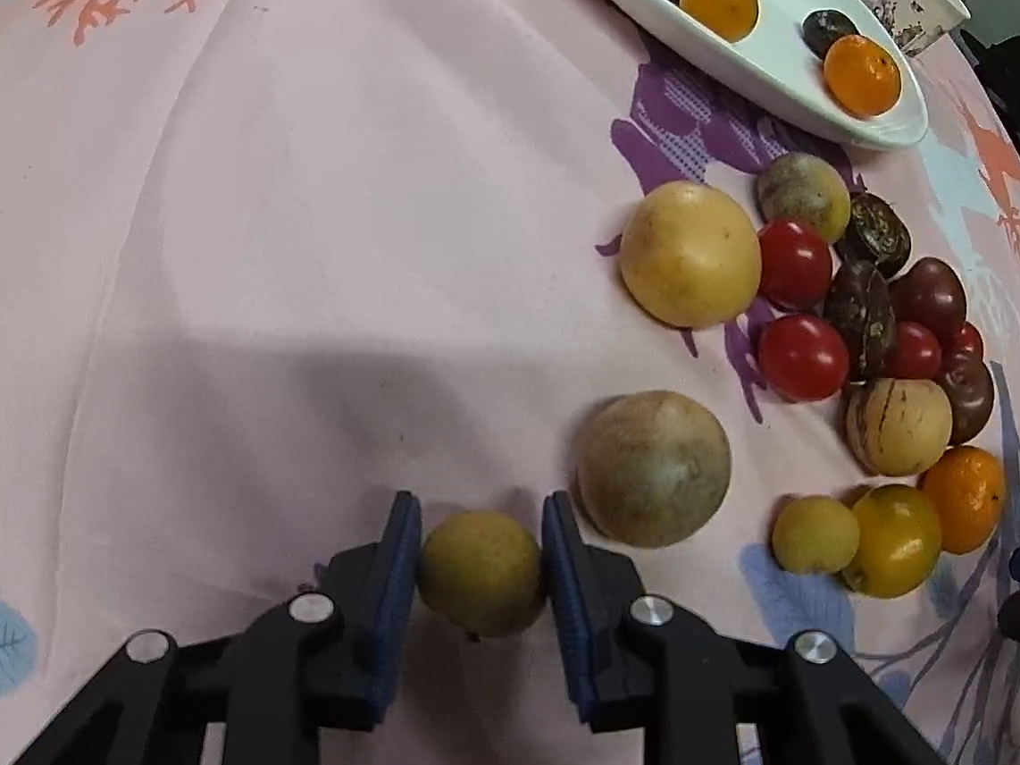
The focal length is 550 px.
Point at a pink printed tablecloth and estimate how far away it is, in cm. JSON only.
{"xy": [265, 229], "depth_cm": 14.4}
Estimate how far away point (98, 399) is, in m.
0.119
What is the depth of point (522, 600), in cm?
10.4
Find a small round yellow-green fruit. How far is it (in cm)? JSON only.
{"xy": [482, 571], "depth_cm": 10.3}
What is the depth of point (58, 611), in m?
0.099
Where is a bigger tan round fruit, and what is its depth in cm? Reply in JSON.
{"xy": [651, 466], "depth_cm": 12.1}
